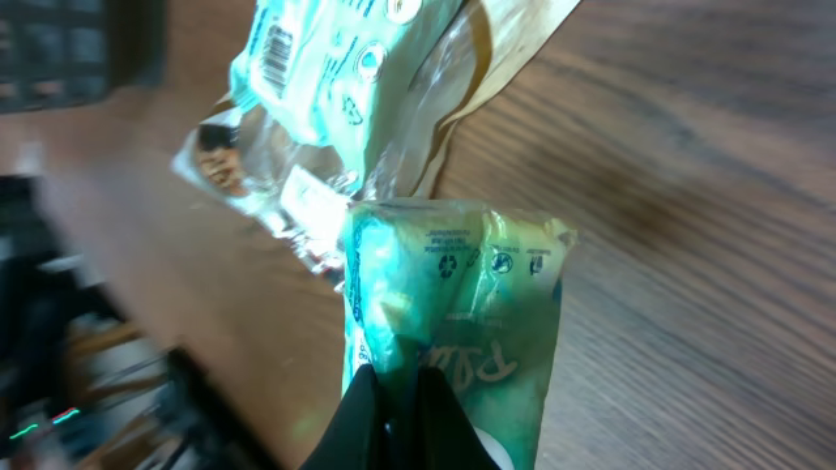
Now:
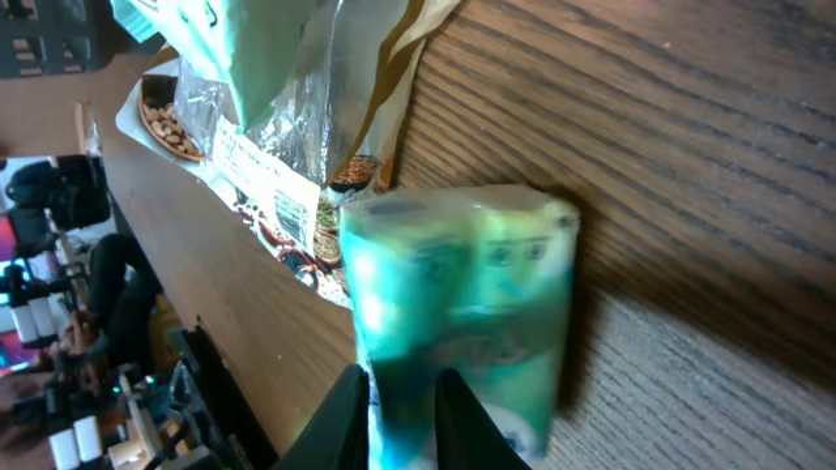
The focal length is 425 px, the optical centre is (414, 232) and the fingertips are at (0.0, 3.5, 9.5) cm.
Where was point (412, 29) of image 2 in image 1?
[457, 113]
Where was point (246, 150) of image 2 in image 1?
[319, 193]
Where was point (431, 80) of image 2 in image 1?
[463, 144]
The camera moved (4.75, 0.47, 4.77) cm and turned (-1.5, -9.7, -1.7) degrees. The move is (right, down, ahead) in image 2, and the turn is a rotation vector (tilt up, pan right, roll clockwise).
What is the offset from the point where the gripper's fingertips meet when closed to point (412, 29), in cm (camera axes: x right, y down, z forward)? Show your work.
Same point in image 1: (457, 113)
Lens distortion: small
With the camera's turn undone = (457, 113) rotated by (1.5, 9.7, 1.7) degrees = (536, 99)
Parallax in x = 536 − 412 = 124 px
Pixels from centre = 536 − 414 = 122 px
Depth = (focal length × move right − pixels from centre × move ahead) ÷ parallax = (425 × 4.75 − 122 × 4.77) ÷ 124 = (2018.75 − 581.94) ÷ 124 = 1436.81 ÷ 124 = 11.6 cm
Right of the camera = (x − centre x) × depth ÷ focal length = (412 − 414) × 11.6 ÷ 425 = -0.1 cm
Down from the camera = (y − centre y) × depth ÷ focal length = (29 − 232) × 11.6 ÷ 425 = -5.5 cm
Offset = (right, down, depth) − fingertips = (-0.1, -5.5, 11.6) − (0.0, 3.5, 9.5) = (-0.1, -9.0, 2.1) cm
Would closing now pinch that exact spot? no
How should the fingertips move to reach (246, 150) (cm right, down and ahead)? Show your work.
Same point in image 1: (319, 193)
Lens distortion: small
With the camera's turn undone = (319, 193) rotated by (1.5, 9.7, 1.7) degrees = (394, 181)
Parallax in x = 394 − 246 = 148 px
Pixels from centre = 394 − 414 = -20 px
Depth = (focal length × move right − pixels from centre × move ahead) ÷ parallax = (425 × 4.75 − (-20) × 4.77) ÷ 148 = (2018.75 − (-95.4)) ÷ 148 = 2114.15 ÷ 148 = 14.3 cm
Right of the camera = (x − centre x) × depth ÷ focal length = (246 − 414) × 14.3 ÷ 425 = -5.7 cm
Down from the camera = (y − centre y) × depth ÷ focal length = (150 − 232) × 14.3 ÷ 425 = -2.8 cm
Offset = (right, down, depth) − fingertips = (-5.7, -2.8, 14.3) − (0.0, 3.5, 9.5) = (-5.7, -6.3, 4.8) cm
Would closing now pinch that exact spot? no
